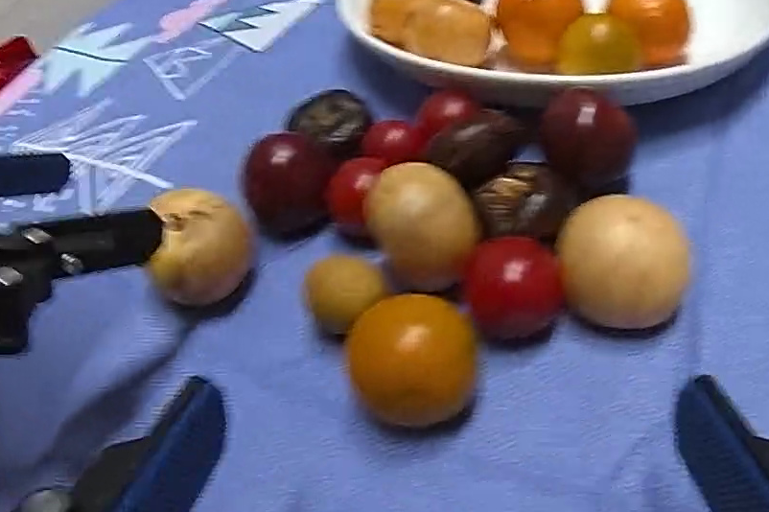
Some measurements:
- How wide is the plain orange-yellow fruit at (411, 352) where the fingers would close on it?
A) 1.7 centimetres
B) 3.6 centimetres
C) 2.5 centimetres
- B) 3.6 centimetres
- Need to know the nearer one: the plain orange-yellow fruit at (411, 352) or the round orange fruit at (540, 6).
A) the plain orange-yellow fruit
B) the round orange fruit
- A) the plain orange-yellow fruit
